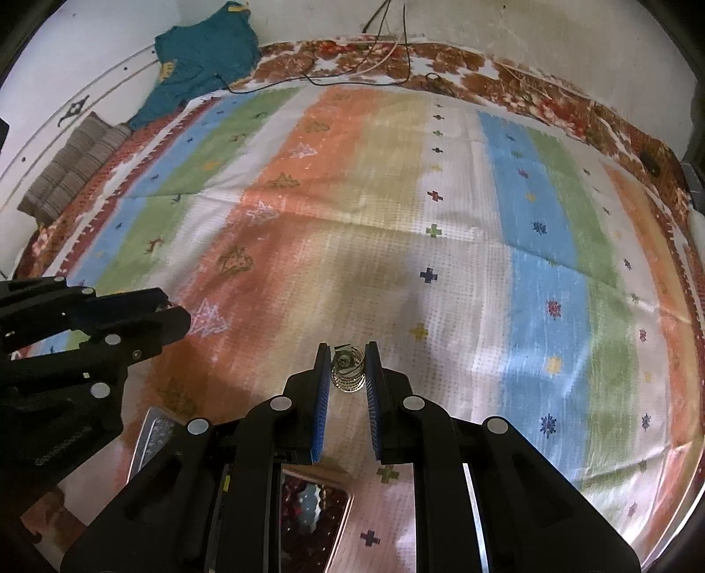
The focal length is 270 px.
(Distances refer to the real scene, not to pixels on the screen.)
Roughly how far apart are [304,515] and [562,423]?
0.230 m

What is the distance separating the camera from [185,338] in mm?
214

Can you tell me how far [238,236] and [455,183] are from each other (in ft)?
0.878

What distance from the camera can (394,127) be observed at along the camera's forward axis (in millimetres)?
376

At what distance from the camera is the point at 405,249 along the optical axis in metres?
0.258

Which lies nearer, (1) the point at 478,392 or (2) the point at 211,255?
(1) the point at 478,392

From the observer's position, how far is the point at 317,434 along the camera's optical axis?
2.80 inches

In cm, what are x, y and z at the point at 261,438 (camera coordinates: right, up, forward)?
(-2.4, -4.1, 6.2)

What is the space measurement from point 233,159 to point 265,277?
0.233 m

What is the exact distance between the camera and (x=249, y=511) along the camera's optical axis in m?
0.039

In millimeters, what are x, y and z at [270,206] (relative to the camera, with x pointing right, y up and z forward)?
(-95, 95, 296)

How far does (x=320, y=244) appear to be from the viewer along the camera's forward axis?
0.267m

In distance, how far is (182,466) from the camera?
1.85 inches

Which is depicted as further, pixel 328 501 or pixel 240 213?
pixel 240 213

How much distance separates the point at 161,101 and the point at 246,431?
0.910 metres

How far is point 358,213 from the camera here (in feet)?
0.934

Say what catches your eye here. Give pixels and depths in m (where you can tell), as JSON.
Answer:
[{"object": "box", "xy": [315, 511], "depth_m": 0.141}, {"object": "silver sparkly ring", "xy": [347, 369]}]

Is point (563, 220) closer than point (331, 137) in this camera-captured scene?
Yes
